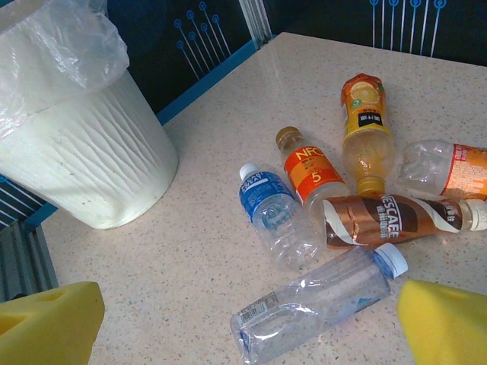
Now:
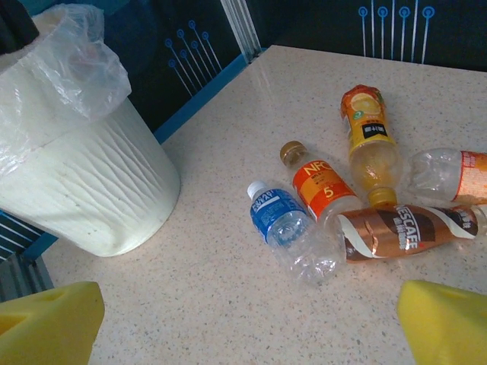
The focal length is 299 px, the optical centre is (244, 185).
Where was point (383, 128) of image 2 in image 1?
[379, 118]
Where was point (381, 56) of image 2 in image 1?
[390, 48]
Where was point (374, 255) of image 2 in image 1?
[354, 241]
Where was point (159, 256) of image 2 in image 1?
[150, 231]
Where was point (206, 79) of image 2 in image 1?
[214, 63]
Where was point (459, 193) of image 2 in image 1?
[448, 186]
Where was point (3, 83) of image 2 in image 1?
[0, 45]
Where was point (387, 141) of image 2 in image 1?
[382, 131]
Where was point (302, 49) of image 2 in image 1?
[312, 37]
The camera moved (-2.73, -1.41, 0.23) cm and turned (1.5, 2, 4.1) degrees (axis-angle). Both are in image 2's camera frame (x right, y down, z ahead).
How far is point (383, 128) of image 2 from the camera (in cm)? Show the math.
In image 1: (379, 118)
Lens distortion: small
With the camera's turn undone = (379, 118) rotated by (-1.5, -2, -4.1) degrees = (361, 118)
Disparity in x = 361 - 383 = -22 px
Pixels from centre = 361 - 244 = 117 px
Depth = (focal length × move right - pixels from centre × move ahead) / disparity = (299 × (-2.73) - 117 × 0.23) / (-22) = (-816.27 - 26.91) / (-22) = -843.18 / (-22) = 38.3 cm
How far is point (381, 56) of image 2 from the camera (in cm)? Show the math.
In image 1: (390, 48)
Lens distortion: small
With the camera's turn undone = (390, 48) rotated by (-1.5, -2, -4.1) degrees = (366, 50)
Disparity in x = 366 - 381 = -15 px
Pixels from centre = 366 - 244 = 122 px
Depth = (focal length × move right - pixels from centre × move ahead) / disparity = (299 × (-2.73) - 122 × 0.23) / (-15) = (-816.27 - 28.06) / (-15) = -844.33 / (-15) = 56.3 cm
